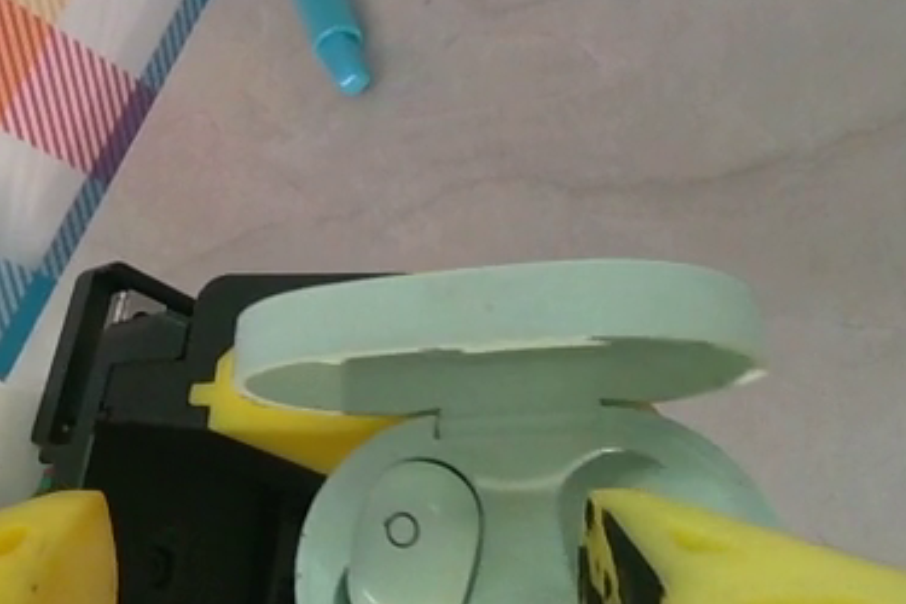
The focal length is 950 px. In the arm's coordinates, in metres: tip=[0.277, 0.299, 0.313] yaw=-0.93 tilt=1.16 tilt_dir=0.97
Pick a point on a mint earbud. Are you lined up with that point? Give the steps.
Mint earbud: at (387, 595)
Going straight down, the gripper lands at: (475, 580)
Error right in the image ≈ -0.011 m
Error up in the image ≈ -0.001 m
Image right, in the arm's axes = (cos(yaw), sin(yaw)) = (cos(-0.93), sin(-0.93)) = (0.598, -0.802)
Image up, in the arm's axes = (-sin(yaw), cos(yaw)) = (0.802, 0.598)
Move = error right * image right + error up * image up = -0.011 * (0.598, -0.802) + (-0.001) * (0.802, 0.598) = (-0.007, 0.008) m
Goal = tip + move = (0.277, 0.299) + (-0.007, 0.008) = (0.270, 0.307) m
Distance to move = sqrt((-0.007)^2 + 0.008^2) = 0.011 m
Lined up (within 0.02 m)? 0.011 < 0.02, so yes
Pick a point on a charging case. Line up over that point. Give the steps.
Charging case: at (535, 337)
Going straight down, the gripper lands at: (475, 580)
Error right in the image ≈ 0.022 m
Error up in the image ≈ 0.016 m
Image right, in the arm's axes = (cos(yaw), sin(yaw)) = (cos(-0.93), sin(-0.93)) = (0.598, -0.802)
Image up, in the arm's axes = (-sin(yaw), cos(yaw)) = (0.802, 0.598)
Move = error right * image right + error up * image up = 0.022 * (0.598, -0.802) + 0.016 * (0.802, 0.598) = (0.026, -0.008) m
Goal = tip + move = (0.277, 0.299) + (0.026, -0.008) = (0.303, 0.291) m
Distance to move = sqrt(0.026^2 + (-0.008)^2) = 0.027 m
Lined up to begin with (within 0.02 m)? 0.027 >= 0.02, so no
